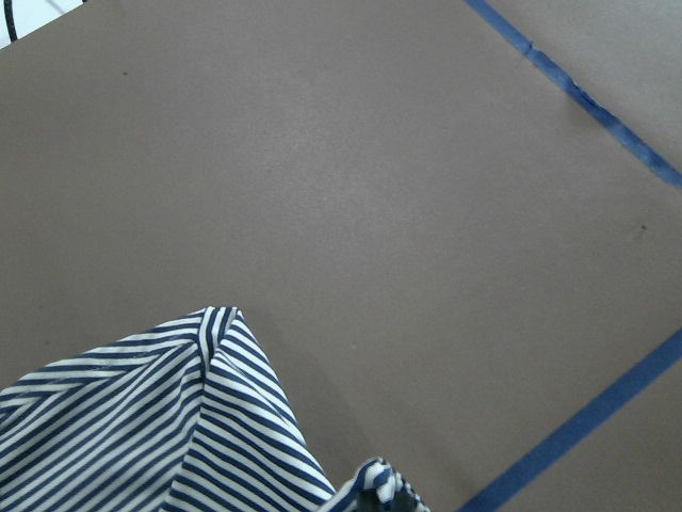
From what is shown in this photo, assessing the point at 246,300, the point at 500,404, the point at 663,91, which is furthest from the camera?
the point at 663,91

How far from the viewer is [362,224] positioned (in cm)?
27.2

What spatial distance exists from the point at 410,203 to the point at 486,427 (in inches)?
4.77

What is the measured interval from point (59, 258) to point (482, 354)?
0.774ft

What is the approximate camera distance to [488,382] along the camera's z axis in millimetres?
235

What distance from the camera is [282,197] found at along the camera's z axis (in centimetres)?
28.2

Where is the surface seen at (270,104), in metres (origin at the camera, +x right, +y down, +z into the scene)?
(-0.045, -0.094, 0.307)

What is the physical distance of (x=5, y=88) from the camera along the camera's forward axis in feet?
1.085

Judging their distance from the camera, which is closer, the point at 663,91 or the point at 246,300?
the point at 246,300

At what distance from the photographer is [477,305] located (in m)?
0.249

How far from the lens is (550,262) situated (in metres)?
0.254

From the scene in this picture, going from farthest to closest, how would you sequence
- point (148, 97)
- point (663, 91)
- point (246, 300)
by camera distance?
point (148, 97)
point (663, 91)
point (246, 300)

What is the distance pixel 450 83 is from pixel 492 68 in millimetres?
28

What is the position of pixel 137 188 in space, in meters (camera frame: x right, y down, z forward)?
(-0.121, -0.039, 0.292)

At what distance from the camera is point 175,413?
23.7 centimetres

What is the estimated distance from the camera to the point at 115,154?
0.993 ft

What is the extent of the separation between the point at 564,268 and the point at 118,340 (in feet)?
0.760

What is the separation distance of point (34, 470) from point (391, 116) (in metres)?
0.263

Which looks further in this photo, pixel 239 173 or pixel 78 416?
pixel 239 173

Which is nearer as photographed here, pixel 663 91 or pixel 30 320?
pixel 30 320

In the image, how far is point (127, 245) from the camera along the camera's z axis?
10.94 inches

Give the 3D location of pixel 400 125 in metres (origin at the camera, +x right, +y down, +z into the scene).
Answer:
(0.034, -0.077, 0.294)

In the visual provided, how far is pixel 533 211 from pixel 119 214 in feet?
0.764
